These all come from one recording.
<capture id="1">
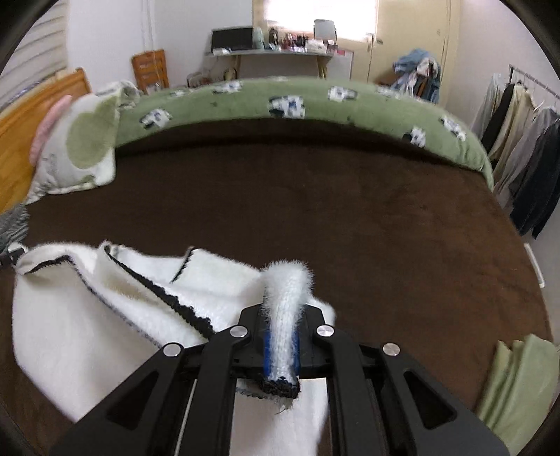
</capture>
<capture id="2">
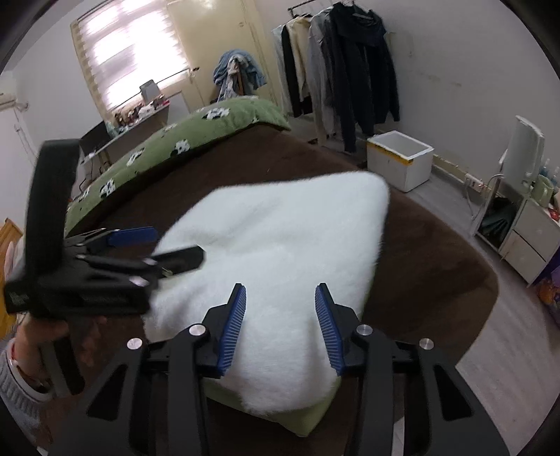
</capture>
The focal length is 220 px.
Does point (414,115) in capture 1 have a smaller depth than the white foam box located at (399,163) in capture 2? Yes
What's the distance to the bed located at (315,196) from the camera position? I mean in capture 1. 427 millimetres
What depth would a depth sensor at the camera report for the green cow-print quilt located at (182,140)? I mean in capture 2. 792 millimetres
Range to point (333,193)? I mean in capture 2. 258 millimetres
